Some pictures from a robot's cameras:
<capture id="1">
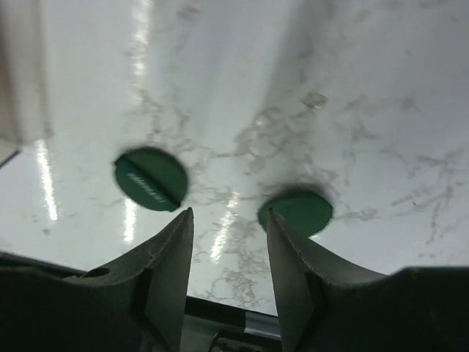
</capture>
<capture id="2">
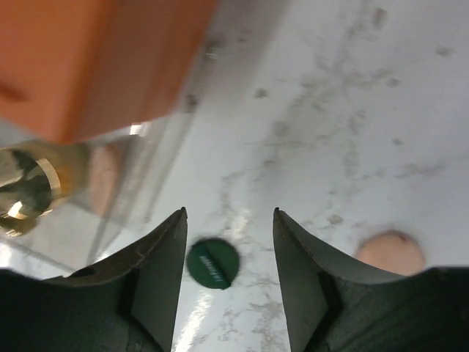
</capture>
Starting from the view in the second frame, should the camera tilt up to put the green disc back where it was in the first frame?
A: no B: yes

A: no

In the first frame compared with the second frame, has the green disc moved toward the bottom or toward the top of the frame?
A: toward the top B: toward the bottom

A: toward the top

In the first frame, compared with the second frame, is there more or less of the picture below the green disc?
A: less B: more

B: more

